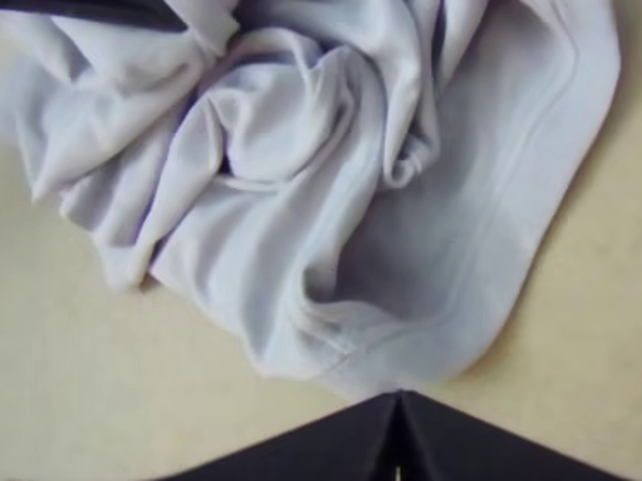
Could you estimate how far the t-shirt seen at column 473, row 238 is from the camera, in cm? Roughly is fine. approx. 19 cm
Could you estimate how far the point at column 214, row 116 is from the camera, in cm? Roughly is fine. approx. 22 cm
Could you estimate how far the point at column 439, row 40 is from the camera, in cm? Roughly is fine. approx. 19 cm
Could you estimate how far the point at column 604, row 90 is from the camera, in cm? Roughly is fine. approx. 17 cm
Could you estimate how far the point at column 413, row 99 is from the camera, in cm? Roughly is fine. approx. 19 cm
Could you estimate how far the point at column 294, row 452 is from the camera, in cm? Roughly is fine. approx. 7 cm
